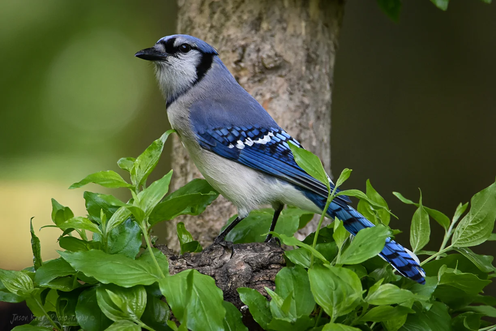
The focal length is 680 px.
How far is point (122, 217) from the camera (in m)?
0.417
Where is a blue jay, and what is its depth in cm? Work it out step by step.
Location: (244, 142)
Opposite edges: (141, 50), (423, 282)
Span in pixels = sqrt((423 - 141)**2 + (282 - 50)**2) = 365 px
Actual span ~ 28.6 cm
Depth = focal length * actual span / span in pixels = 680 * 28.6 / 365 = 53.3 cm
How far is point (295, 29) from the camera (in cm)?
62.5
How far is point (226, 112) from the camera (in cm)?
54.0
